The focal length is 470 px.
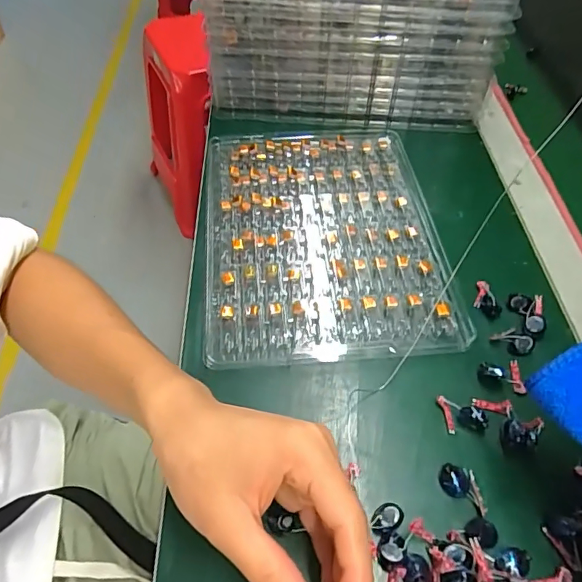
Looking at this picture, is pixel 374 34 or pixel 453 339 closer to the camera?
pixel 453 339

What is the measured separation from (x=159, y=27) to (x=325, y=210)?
106.4 cm

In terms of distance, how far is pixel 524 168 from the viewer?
1.563ft

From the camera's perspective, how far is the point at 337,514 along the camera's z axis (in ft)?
0.70

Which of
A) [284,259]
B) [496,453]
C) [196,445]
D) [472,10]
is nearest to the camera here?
[196,445]

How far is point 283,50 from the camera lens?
479 millimetres

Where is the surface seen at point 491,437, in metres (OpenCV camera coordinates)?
(0.133, 0.097, 0.312)

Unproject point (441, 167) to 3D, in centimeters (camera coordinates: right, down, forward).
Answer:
(15.3, -12.6, 48.1)

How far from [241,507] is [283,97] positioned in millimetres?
430

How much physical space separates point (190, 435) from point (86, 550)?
26.7 cm

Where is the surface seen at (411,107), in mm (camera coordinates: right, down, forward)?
(131, -199, 513)

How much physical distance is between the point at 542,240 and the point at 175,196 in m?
1.12

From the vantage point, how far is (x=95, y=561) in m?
0.41

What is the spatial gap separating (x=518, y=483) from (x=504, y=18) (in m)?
0.41

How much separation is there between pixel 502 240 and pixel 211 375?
28.3 cm

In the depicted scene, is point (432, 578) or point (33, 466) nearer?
point (432, 578)

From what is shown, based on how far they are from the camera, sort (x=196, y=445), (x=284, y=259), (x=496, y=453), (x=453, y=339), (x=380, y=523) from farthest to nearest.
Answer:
1. (x=284, y=259)
2. (x=453, y=339)
3. (x=496, y=453)
4. (x=380, y=523)
5. (x=196, y=445)

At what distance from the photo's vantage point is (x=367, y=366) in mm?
339

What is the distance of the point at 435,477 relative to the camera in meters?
0.30

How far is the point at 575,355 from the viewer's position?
0.24 meters

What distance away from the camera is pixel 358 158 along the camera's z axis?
475 millimetres

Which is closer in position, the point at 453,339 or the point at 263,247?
the point at 453,339

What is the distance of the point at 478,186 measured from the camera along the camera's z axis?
1.492ft
